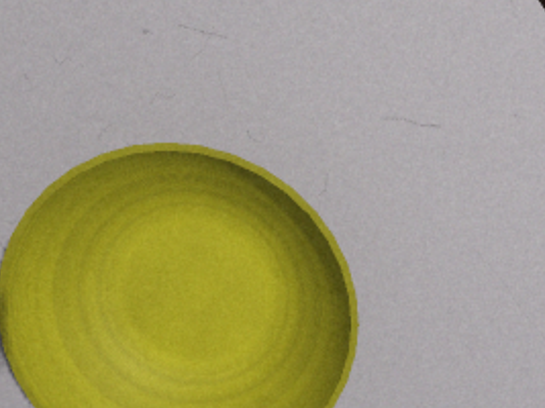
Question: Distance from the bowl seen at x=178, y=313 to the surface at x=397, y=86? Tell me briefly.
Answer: About 5.4 inches.

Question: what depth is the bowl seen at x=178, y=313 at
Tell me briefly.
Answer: 13.2 inches.

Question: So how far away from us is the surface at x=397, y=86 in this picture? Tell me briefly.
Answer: Around 12.2 inches.

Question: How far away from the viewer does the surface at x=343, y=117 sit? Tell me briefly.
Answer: 12.4 inches, roughly.

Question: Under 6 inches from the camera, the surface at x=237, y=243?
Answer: Nope.

